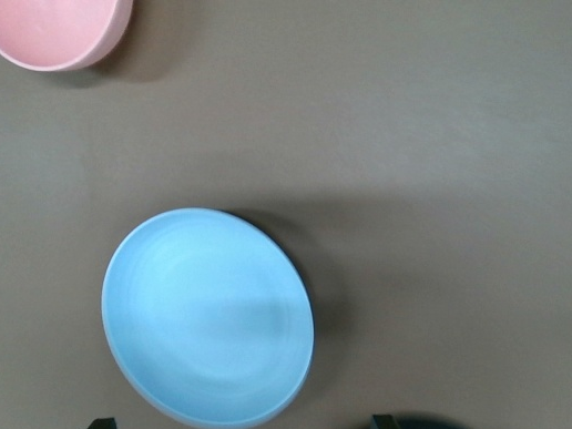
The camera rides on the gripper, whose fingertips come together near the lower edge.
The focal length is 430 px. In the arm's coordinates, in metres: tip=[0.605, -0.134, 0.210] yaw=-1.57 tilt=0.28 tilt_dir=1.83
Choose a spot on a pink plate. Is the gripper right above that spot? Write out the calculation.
Pink plate: pixel (50, 36)
Spot straight below the gripper: (325, 292)
Error right in the picture ≈ -0.233 m
Error up in the picture ≈ 0.217 m
Picture right, in the arm's axes = (cos(yaw), sin(yaw)) = (cos(-1.57), sin(-1.57)) = (0.001, -1.000)
Picture up, in the arm's axes = (-sin(yaw), cos(yaw)) = (1.000, 0.001)
Move = error right · picture right + error up · picture up = -0.233 · (0.001, -1.000) + 0.217 · (1.000, 0.001) = (0.217, 0.233) m
New position = tip + move = (0.605, -0.134) + (0.217, 0.233) = (0.822, 0.099) m
Distance to move = √(0.217² + 0.233²) = 0.318 m
Lined up (within 0.02 m)? 0.318 ≥ 0.02, so no
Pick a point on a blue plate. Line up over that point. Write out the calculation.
Blue plate: pixel (207, 315)
Spot straight below the gripper: (325, 292)
Error right in the picture ≈ -0.108 m
Error up in the picture ≈ -0.027 m
Picture right, in the arm's axes = (cos(yaw), sin(yaw)) = (cos(-1.57), sin(-1.57)) = (0.001, -1.000)
Picture up, in the arm's axes = (-sin(yaw), cos(yaw)) = (1.000, 0.001)
Move = error right · picture right + error up · picture up = -0.108 · (0.001, -1.000) + (-0.027) · (1.000, 0.001) = (-0.027, 0.108) m
New position = tip + move = (0.605, -0.134) + (-0.027, 0.108) = (0.578, -0.026) m
Distance to move = √((-0.027)² + 0.108²) = 0.111 m
Lined up to begin with (within 0.02 m)? 0.111 ≥ 0.02, so no
